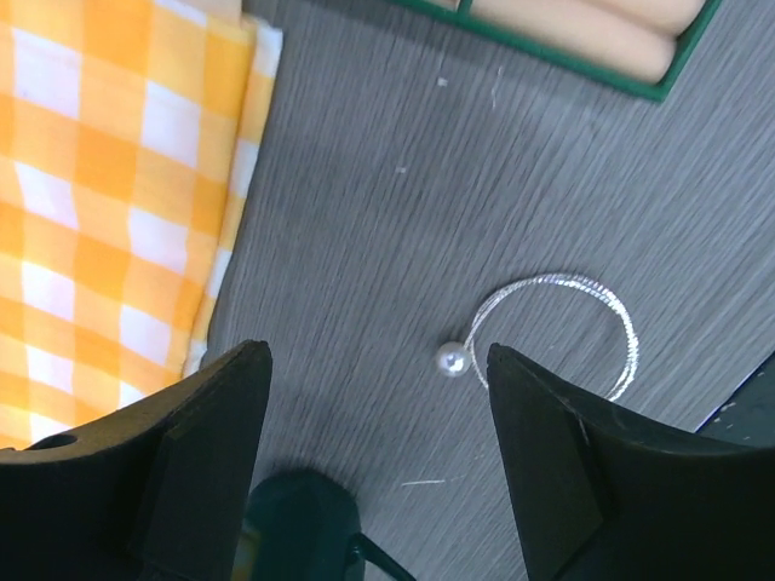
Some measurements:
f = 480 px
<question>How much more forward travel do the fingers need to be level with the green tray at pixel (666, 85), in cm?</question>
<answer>5.5</answer>
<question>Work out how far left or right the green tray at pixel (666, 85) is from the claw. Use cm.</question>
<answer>8.7 right</answer>
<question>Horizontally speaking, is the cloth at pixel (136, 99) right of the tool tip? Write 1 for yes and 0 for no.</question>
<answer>0</answer>
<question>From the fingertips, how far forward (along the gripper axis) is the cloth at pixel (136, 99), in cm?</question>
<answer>8.9</answer>
